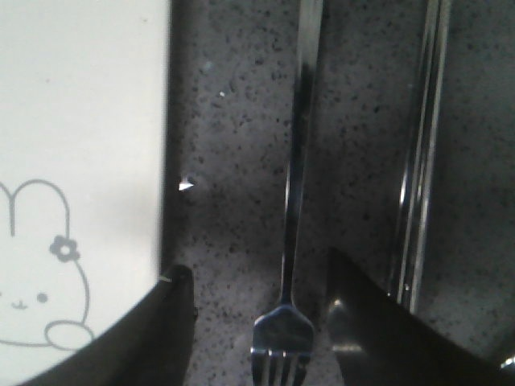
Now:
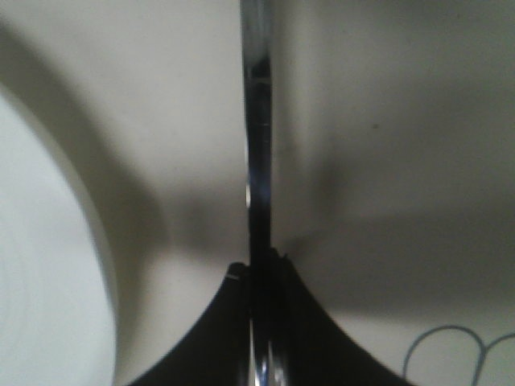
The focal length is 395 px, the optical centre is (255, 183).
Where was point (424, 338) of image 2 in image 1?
out of view
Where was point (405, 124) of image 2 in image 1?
out of view
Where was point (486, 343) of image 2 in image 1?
[13, 192]
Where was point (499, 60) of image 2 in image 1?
out of view
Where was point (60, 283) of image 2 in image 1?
out of view
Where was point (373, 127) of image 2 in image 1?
out of view
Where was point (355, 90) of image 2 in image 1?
out of view
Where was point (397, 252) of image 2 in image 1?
out of view
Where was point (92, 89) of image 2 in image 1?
out of view
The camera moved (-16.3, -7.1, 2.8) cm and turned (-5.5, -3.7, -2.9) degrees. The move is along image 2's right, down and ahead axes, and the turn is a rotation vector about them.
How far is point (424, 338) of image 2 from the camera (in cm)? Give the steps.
Match in image 1: out of view, so can't triangulate
Depth by eye ~ 13.7 cm
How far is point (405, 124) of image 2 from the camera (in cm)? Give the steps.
Match in image 1: out of view, so can't triangulate
Depth by eye ~ 11.8 cm
